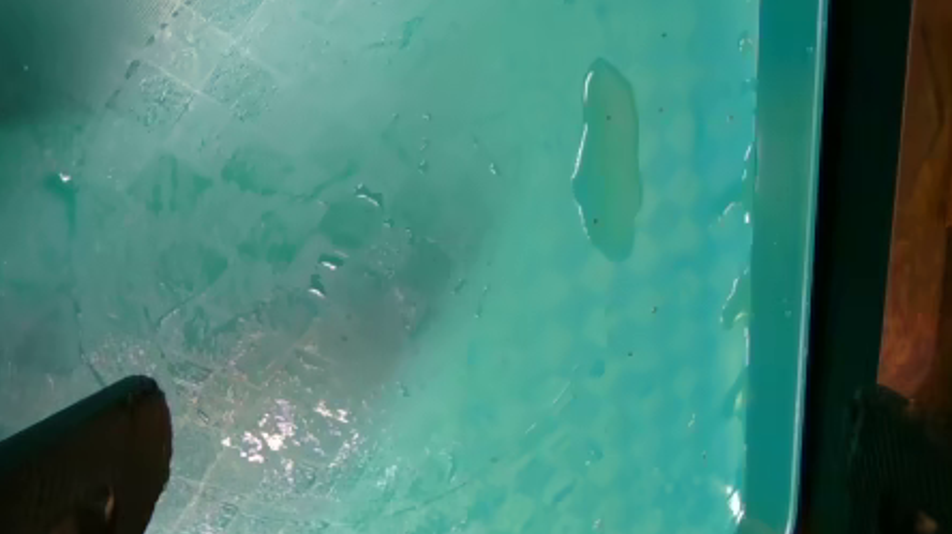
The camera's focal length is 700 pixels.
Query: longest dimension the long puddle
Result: 6.0 centimetres
